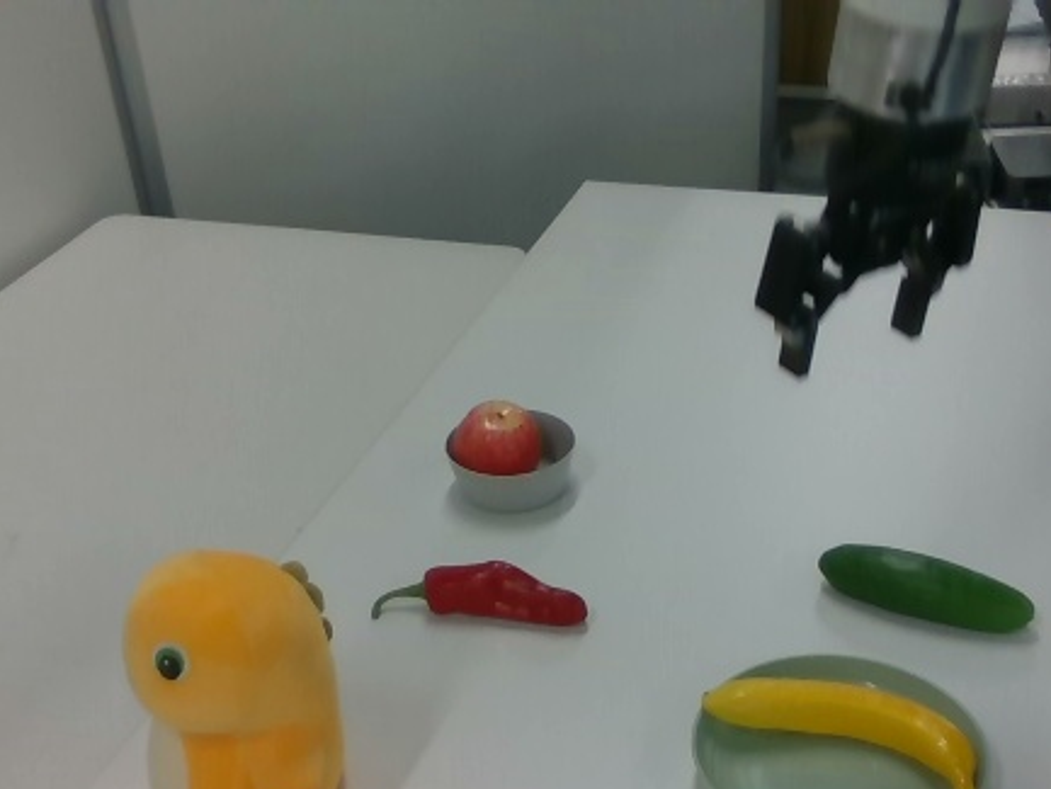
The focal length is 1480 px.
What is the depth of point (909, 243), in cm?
87.5
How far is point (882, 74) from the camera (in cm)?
77.7
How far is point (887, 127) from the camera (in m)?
0.806
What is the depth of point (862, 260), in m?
0.860
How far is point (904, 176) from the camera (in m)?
0.814
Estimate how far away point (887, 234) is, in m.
0.854
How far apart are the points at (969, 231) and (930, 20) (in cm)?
18.2
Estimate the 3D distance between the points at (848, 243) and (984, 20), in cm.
14.2
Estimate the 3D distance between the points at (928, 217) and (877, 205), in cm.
6.6
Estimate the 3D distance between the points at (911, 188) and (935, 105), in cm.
5.1
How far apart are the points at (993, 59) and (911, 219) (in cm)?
10.8
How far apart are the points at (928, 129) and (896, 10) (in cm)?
7.5
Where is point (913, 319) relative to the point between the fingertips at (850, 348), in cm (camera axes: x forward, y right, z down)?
0.4, 4.1, -1.9
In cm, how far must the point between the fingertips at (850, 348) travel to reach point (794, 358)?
5.6
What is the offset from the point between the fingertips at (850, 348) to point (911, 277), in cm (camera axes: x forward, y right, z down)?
-0.5, 3.7, -4.3
